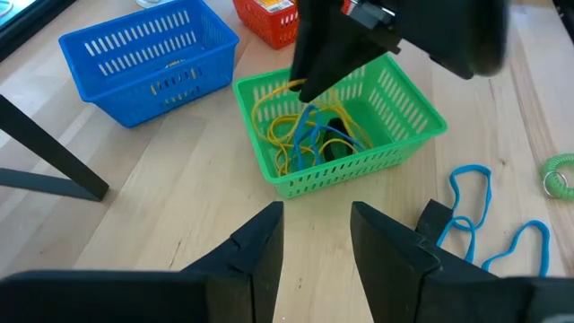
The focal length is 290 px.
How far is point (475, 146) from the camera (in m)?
0.289
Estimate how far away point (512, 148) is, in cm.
28.8
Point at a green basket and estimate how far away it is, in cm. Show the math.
Pixel: (360, 161)
Opposite edges: (251, 143), (418, 90)
Size in pixels = √((418 - 251)² + (143 - 90)²) = 175 px
Physical size ≈ 14.7 cm
Depth = focal length · physical size / size in pixels = 290 · 14.7 / 175 = 24.4 cm
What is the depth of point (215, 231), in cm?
23.9
